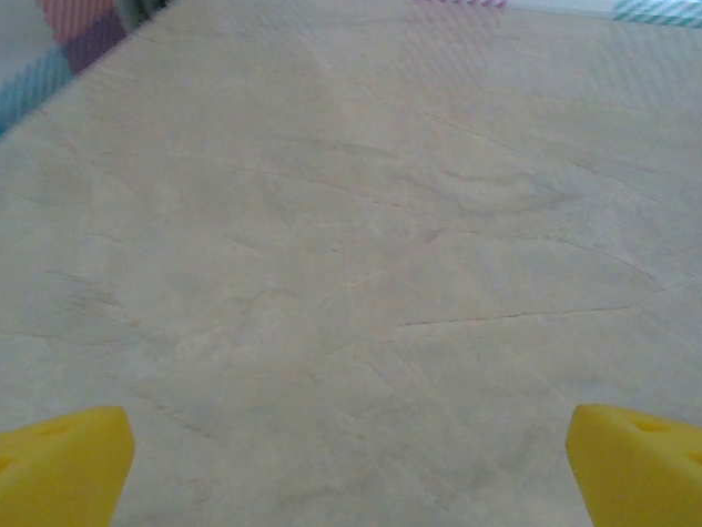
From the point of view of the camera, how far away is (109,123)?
0.26 meters

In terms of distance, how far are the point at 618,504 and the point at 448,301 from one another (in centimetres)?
10.8

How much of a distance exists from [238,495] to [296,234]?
0.368ft

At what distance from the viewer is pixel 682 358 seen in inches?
6.62

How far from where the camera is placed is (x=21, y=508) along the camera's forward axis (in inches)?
2.49

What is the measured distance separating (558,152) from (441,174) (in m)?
0.07

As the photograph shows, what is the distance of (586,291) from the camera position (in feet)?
0.62

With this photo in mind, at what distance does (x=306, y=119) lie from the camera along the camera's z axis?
26.7 centimetres

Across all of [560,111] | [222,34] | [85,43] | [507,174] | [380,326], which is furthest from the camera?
[85,43]

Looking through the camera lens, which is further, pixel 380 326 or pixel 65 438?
pixel 380 326

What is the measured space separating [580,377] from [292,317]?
11.3cm

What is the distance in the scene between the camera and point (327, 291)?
0.609 feet

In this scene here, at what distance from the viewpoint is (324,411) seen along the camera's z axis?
0.15m

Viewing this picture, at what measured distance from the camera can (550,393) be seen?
0.520 ft

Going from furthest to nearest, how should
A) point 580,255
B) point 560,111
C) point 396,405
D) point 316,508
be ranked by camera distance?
point 560,111 → point 580,255 → point 396,405 → point 316,508

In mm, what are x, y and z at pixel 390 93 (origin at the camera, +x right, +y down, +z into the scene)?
(26, -112, 287)

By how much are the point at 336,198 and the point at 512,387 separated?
4.76 inches

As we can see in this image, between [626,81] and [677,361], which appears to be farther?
[626,81]

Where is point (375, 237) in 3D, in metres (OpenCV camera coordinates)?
(0.011, -0.012, 0.206)

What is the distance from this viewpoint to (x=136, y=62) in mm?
310

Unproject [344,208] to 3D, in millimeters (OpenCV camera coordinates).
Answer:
(-3, -28, 217)

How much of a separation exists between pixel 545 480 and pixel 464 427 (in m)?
0.03

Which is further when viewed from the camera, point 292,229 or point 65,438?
point 292,229
